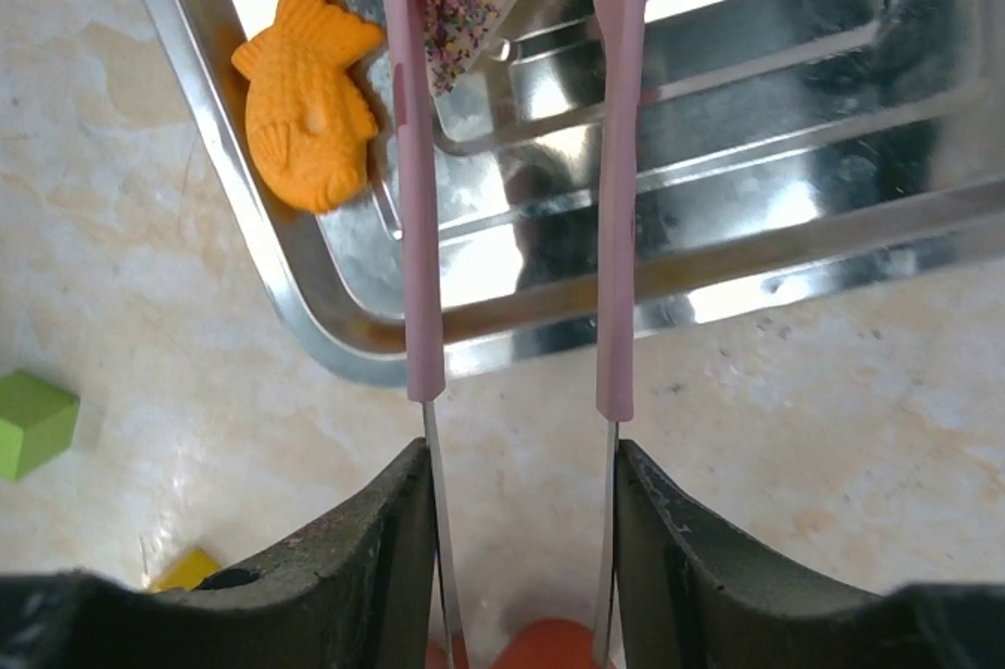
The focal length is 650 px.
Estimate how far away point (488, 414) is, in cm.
22.6
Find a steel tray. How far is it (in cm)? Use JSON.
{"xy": [838, 246], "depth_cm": 18.6}
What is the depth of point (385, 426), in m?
0.231
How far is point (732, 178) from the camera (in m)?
0.188
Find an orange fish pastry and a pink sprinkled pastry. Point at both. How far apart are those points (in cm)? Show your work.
Orange fish pastry: at (304, 106), depth ≈ 17.7 cm
Pink sprinkled pastry: at (452, 39), depth ≈ 16.3 cm
Gap across the image ≈ 4.4 cm
Depth gap = 17.7 − 16.3 = 1.4 cm
Straight-line distance = √(gap across the image² + depth gap²) = √(4.4² + 1.4²) = 4.6 cm
